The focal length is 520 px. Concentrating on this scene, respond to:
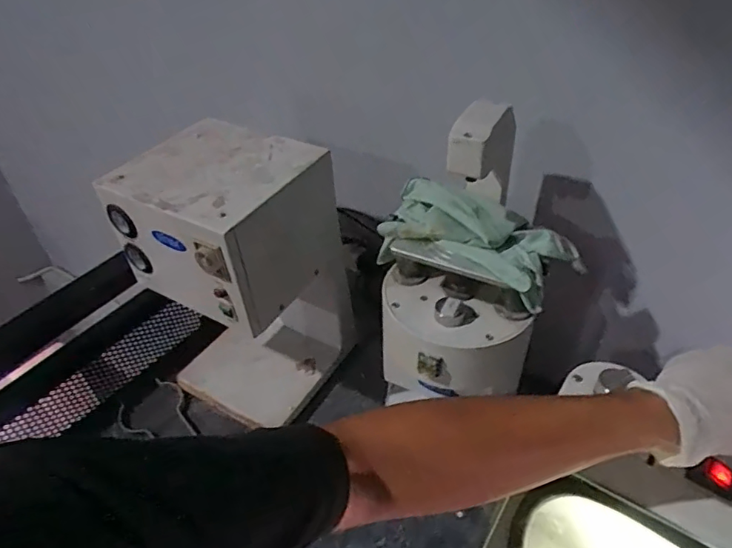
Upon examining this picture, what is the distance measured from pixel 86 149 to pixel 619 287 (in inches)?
29.26

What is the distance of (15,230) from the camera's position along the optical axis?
0.723m

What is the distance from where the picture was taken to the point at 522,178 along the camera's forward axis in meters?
0.747

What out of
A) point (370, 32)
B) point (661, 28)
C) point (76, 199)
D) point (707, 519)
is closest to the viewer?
point (707, 519)

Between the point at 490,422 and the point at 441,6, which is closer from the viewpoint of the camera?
the point at 490,422

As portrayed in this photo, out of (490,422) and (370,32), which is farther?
(370,32)

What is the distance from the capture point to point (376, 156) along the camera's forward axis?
82.6 centimetres

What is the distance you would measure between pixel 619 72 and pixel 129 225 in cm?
66.9

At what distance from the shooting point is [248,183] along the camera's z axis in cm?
66.5

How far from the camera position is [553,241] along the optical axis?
1.998ft

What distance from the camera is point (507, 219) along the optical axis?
2.109ft

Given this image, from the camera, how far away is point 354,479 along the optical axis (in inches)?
14.93

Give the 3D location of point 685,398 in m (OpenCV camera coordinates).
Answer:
(0.232, 0.090, 0.375)

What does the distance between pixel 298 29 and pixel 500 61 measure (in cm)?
32.7

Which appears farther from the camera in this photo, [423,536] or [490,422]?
[423,536]

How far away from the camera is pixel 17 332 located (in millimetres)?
834

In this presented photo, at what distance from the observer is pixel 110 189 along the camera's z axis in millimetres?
670

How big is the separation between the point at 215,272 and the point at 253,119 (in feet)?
0.674

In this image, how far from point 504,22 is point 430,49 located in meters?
0.099

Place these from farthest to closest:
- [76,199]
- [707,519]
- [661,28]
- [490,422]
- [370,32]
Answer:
[76,199] → [661,28] → [370,32] → [707,519] → [490,422]

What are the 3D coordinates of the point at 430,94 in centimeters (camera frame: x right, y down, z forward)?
(9.0, -24.9, 71.7)

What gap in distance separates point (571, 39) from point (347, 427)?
0.590 metres

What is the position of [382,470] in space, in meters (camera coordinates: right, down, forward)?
(0.012, 0.145, 0.381)
